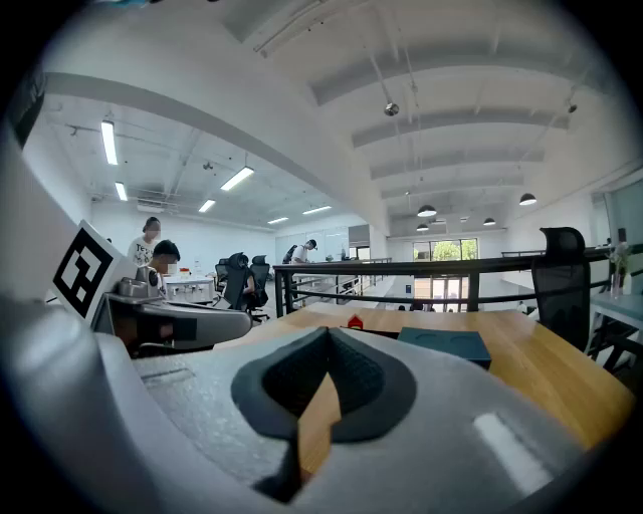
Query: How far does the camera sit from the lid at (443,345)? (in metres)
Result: Close to 0.288 metres.
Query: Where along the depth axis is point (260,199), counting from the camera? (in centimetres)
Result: Depth: 513.7 centimetres.
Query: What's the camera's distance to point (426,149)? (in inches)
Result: Around 111.4 inches.
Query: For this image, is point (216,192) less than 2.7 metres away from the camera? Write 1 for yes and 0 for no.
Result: 0
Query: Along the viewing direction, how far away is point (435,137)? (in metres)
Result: The camera is 2.409 metres from point (435,137).
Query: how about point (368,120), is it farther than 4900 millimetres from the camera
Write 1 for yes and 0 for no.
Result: 0
